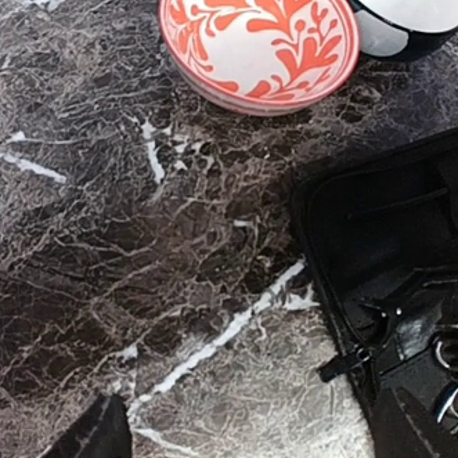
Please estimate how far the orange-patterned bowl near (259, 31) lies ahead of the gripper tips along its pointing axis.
Around 25.0 cm forward.
